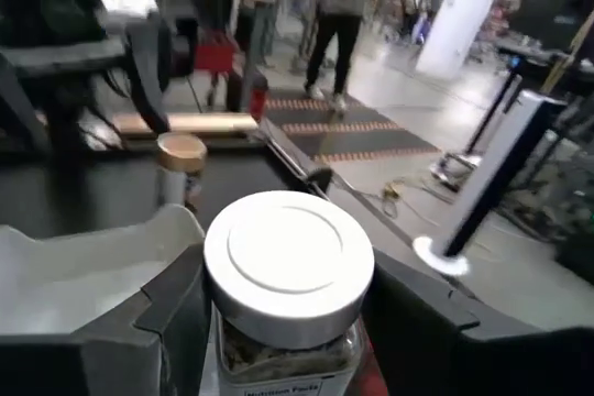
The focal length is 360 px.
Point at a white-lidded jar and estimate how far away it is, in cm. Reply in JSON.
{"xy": [288, 251], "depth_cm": 9.1}
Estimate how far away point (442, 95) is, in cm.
427.5
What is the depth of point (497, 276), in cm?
192.4
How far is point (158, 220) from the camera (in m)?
0.398
